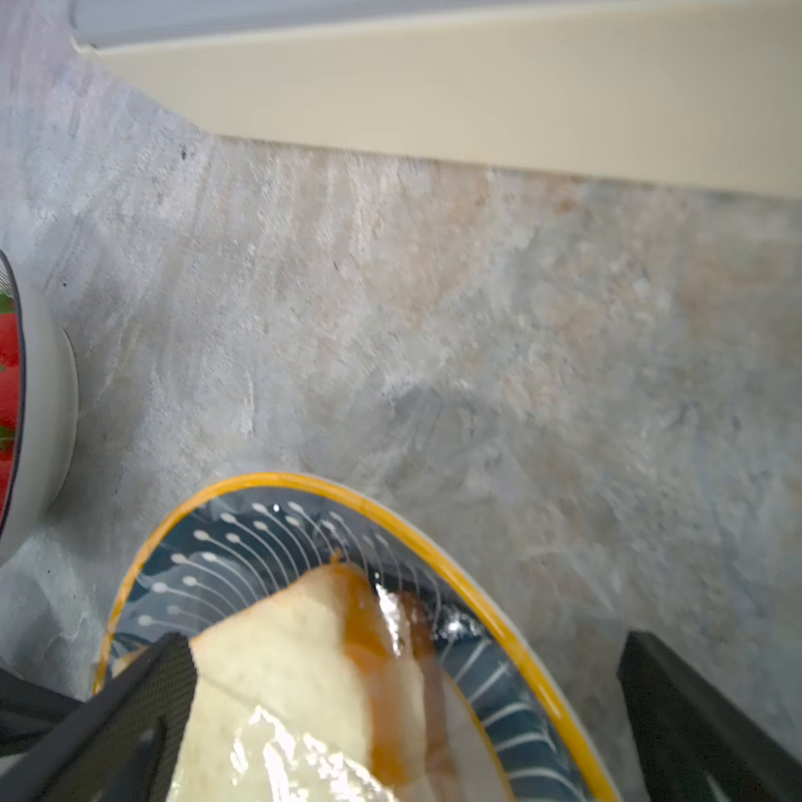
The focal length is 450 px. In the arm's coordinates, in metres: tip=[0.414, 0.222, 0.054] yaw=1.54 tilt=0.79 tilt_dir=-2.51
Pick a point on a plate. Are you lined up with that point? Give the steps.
Plate: pixel (262, 527)
Spot straight below the gripper: (437, 645)
Error right in the image ≈ -0.065 m
Error up in the image ≈ 0.019 m
Image right, in the arm's axes = (cos(yaw), sin(yaw)) = (cos(1.54), sin(1.54)) = (0.031, 1.000)
Image up, in the arm's axes = (-sin(yaw), cos(yaw)) = (-1.000, 0.031)
Move = error right * image right + error up * image up = -0.065 * (0.031, 1.000) + 0.019 * (-1.000, 0.031) = (-0.021, -0.064) m
Goal = tip + move = (0.414, 0.222) + (-0.021, -0.064) = (0.393, 0.158) m
Distance to move = sqrt((-0.021)^2 + (-0.064)^2) = 0.067 m
Lined up (within 0.02 m)? 0.067 >= 0.02, so no
